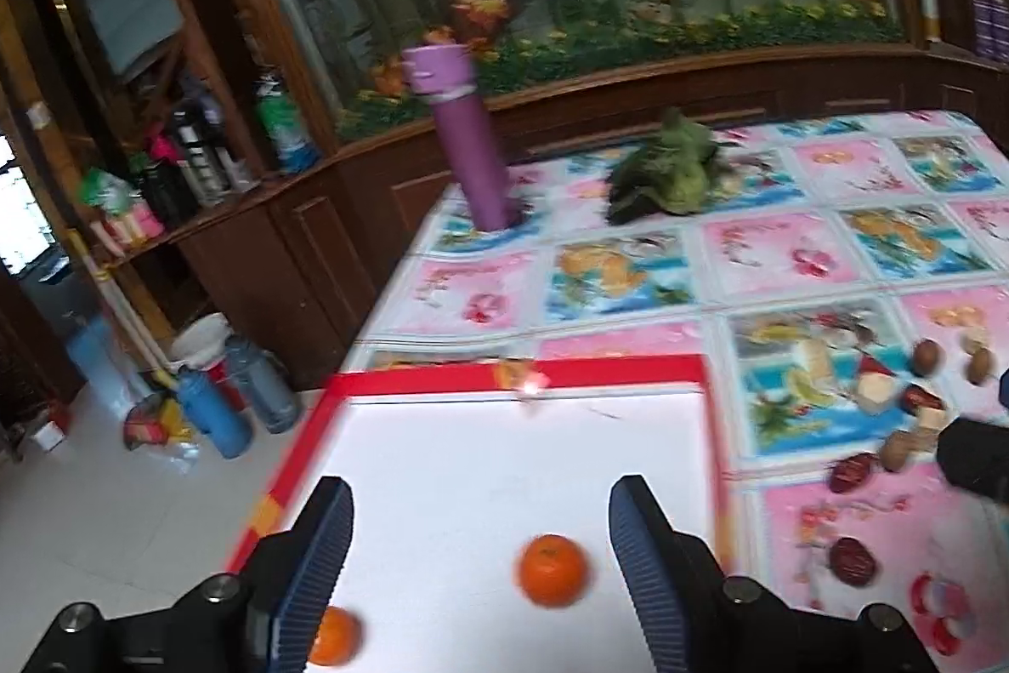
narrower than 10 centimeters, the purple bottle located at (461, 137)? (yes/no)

yes

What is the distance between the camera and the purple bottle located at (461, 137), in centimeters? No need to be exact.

51 centimeters

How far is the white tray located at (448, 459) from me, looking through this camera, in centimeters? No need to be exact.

31 centimeters

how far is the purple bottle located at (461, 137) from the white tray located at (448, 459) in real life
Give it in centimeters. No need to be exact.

35 centimeters

